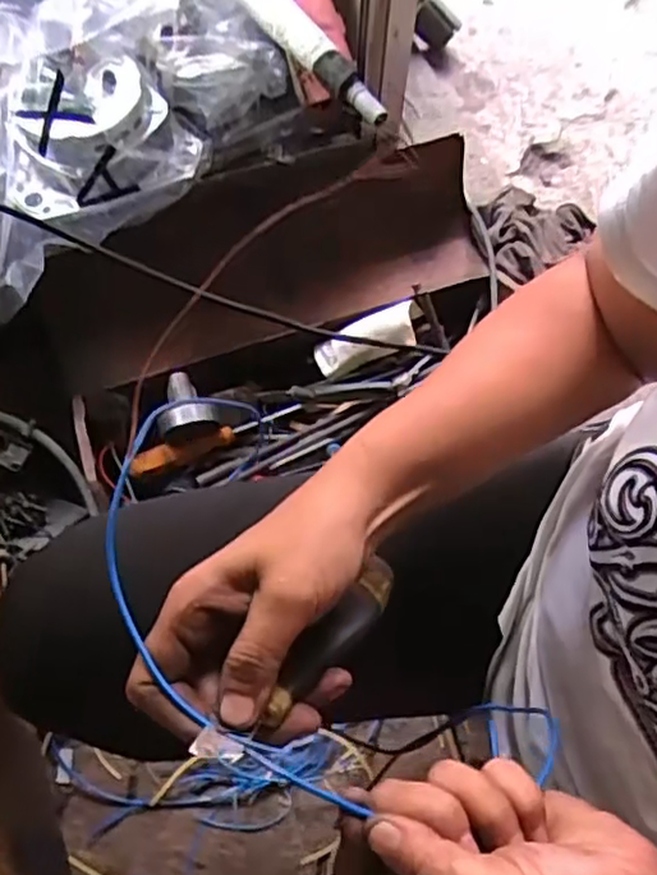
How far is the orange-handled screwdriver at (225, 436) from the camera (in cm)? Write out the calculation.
Opposite edges: (135, 457), (300, 408)
Actual span across the line of sight ≈ 17.3 cm
Span in pixels = √((300 - 135)² + (457 - 408)²) = 172 px
Focal length ≈ 750 px
Depth = focal length × actual span / span in pixels = 750 × 17.3 / 172 = 75.4 cm
